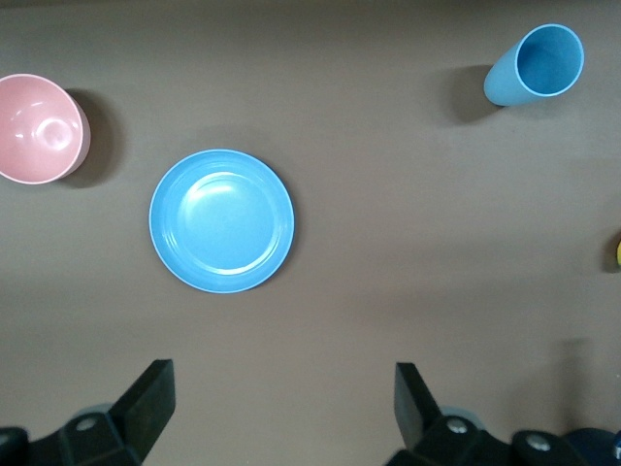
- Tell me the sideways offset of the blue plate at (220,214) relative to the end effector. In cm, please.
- For the blue plate: 12 cm left.
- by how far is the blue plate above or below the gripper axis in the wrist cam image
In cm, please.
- Shift 5 cm up to line up.
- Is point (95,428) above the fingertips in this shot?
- No.
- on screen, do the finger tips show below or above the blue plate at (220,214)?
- In the shot, the finger tips are below the blue plate at (220,214).
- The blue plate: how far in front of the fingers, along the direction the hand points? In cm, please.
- 38 cm ahead.
